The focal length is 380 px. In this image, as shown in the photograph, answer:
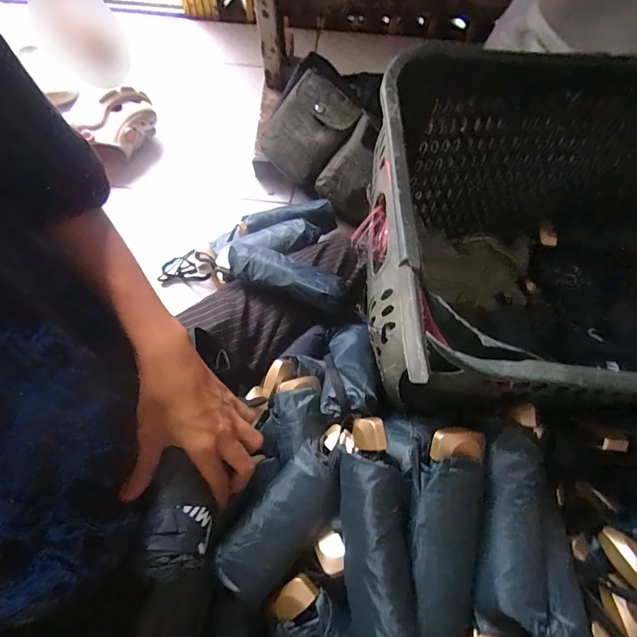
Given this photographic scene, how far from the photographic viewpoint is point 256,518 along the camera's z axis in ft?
1.14

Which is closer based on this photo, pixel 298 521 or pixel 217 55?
pixel 298 521

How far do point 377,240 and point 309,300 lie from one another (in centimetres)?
14.7

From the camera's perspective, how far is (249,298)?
0.54 m

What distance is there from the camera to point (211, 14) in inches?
38.38

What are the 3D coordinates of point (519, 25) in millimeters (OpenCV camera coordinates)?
(302, -441, 596)

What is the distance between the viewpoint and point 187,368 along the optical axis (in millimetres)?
327

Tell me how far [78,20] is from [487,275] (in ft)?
4.14

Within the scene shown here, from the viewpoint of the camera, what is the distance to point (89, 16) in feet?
3.50

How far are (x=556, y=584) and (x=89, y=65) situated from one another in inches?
59.20

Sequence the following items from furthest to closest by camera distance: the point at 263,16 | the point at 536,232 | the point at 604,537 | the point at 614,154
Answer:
the point at 263,16, the point at 536,232, the point at 614,154, the point at 604,537

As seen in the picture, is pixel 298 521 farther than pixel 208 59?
No

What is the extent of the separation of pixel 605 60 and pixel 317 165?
0.41 meters

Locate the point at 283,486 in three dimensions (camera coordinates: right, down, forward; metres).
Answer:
(-0.033, 0.158, 0.353)

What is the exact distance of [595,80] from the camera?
0.47 metres

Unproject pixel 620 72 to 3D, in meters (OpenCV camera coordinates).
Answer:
(0.348, -0.283, 0.454)

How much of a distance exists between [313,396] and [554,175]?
1.628ft

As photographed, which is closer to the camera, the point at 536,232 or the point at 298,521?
the point at 298,521

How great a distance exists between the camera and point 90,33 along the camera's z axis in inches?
42.71

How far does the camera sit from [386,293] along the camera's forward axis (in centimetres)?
35.1

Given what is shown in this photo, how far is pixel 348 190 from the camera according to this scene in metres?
0.68

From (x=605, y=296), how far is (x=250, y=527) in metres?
0.63

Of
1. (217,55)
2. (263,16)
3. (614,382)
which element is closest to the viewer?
(614,382)
